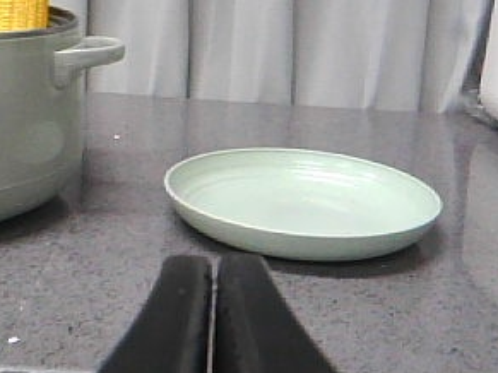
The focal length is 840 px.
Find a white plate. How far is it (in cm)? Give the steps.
Pixel: (291, 202)
Edge pixels: (170, 196), (438, 213)
Apparent span = sqrt((438 - 170)^2 + (213 - 196)^2) = 269 px
Actual span ≈ 18.8 cm
Distance from the camera = focal length * actual span / apparent span = 840 * 18.8 / 269 = 58.7 cm
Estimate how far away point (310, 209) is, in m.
0.629
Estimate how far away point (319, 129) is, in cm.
91.1
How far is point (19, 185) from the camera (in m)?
0.545
